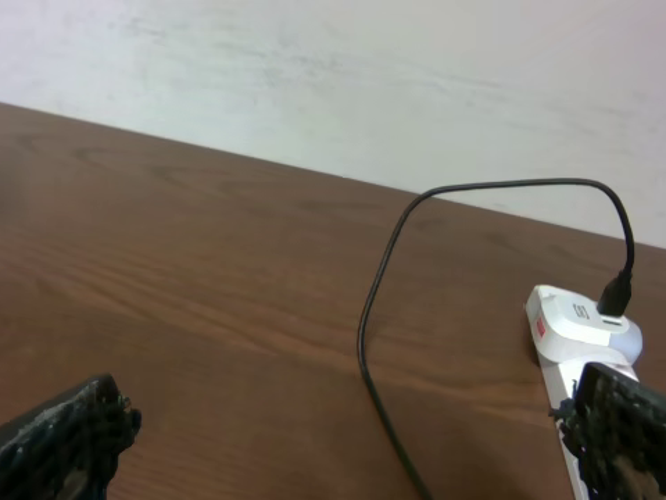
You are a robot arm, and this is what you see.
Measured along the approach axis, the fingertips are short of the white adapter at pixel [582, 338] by 7.6 inches.
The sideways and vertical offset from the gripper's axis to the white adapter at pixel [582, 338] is 6.8 inches right and 4.7 inches down.
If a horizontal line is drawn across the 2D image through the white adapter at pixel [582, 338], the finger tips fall below it.
